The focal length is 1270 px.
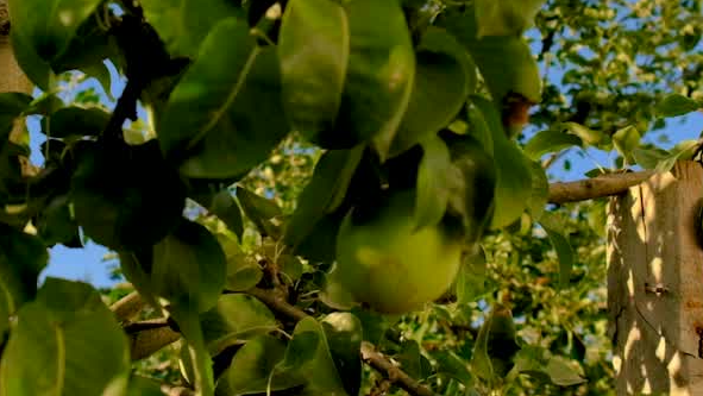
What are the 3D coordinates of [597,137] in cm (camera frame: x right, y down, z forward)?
(27, -7, 141)

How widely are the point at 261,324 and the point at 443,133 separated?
0.40 m

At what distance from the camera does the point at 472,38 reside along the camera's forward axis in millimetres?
716

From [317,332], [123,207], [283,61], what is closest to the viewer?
[283,61]

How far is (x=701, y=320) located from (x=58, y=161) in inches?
33.3

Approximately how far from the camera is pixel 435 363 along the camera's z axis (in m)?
1.74

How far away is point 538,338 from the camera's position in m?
3.20

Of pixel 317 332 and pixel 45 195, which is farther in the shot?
pixel 317 332

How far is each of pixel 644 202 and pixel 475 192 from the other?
77 centimetres

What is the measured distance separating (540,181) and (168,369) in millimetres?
2662

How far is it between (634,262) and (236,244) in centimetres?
47

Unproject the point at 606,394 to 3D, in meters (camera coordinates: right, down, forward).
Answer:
(0.66, 0.51, 3.41)

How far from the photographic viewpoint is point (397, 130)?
0.67m

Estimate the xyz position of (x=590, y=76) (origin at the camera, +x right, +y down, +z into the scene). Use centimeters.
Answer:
(67, -34, 359)

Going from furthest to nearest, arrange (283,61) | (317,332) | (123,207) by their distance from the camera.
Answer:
(317,332)
(123,207)
(283,61)

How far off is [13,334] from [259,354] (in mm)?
578

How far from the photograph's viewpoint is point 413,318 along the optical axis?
8.24 feet

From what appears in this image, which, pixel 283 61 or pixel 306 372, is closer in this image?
pixel 283 61

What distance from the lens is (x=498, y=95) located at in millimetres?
746

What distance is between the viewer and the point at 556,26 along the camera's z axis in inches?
144

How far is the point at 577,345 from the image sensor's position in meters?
2.53

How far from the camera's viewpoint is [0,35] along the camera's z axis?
1.29 m

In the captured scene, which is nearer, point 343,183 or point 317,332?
point 343,183
